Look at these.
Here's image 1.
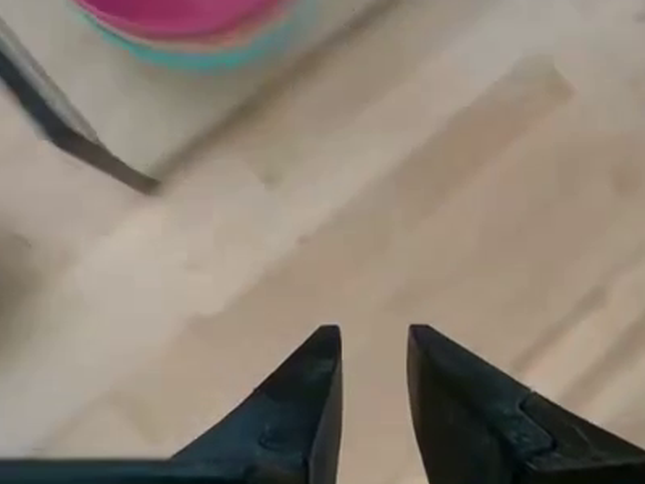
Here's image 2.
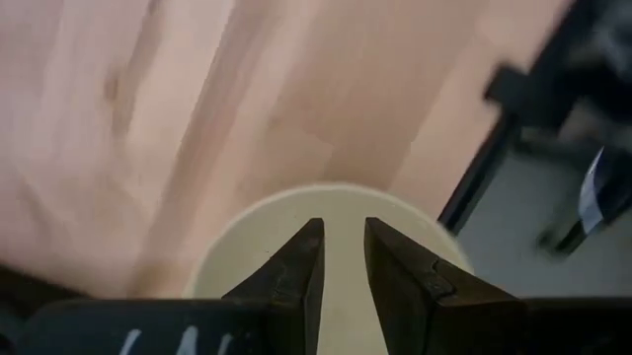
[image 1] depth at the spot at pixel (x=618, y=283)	17 in
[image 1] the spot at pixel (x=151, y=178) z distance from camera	15 in
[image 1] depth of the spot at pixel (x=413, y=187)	16 in
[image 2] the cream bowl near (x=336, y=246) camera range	9 in
